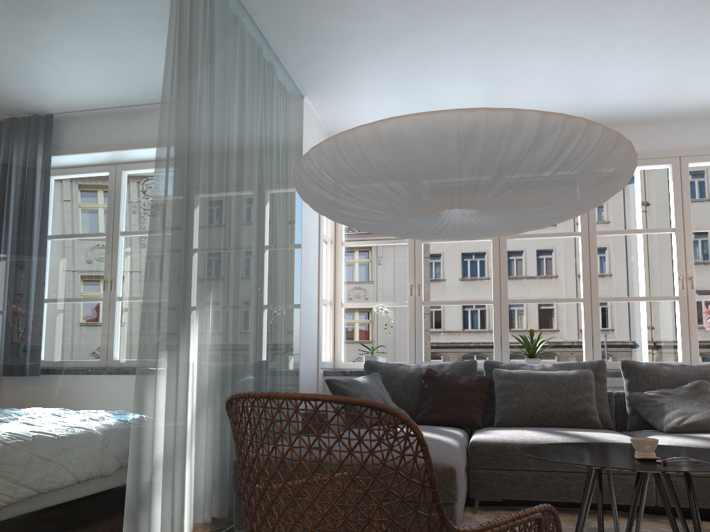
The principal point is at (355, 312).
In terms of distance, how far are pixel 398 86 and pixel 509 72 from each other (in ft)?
2.48

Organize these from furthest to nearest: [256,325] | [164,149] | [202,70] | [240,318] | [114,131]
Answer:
[256,325]
[240,318]
[202,70]
[164,149]
[114,131]

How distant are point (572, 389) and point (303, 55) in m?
2.76

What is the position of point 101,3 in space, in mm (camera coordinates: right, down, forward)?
(-873, -1063, 2113)

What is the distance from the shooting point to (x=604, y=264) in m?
54.8

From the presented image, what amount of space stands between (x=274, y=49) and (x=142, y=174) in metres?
1.87

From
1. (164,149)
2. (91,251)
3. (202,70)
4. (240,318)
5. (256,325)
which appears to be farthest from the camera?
(256,325)

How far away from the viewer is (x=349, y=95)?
175 inches

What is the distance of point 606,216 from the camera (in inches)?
2167

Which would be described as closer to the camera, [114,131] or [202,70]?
[114,131]

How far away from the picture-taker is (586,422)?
386cm

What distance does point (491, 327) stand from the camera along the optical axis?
195 ft

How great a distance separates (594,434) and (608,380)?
1.03 meters

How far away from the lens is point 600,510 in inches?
86.0

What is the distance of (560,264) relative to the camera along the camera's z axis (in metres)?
56.8

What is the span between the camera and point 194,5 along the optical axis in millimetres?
2797

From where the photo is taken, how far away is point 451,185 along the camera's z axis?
2.28 meters

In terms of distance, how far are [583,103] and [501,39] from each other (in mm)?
1180

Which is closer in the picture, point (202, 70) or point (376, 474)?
point (376, 474)

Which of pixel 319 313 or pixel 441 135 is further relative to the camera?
pixel 319 313

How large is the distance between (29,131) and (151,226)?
68 centimetres

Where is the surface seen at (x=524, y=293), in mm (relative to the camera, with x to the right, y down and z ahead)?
(16099, -1778, 58227)

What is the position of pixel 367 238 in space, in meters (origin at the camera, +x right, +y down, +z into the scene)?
(1.35, -7.73, 64.46)
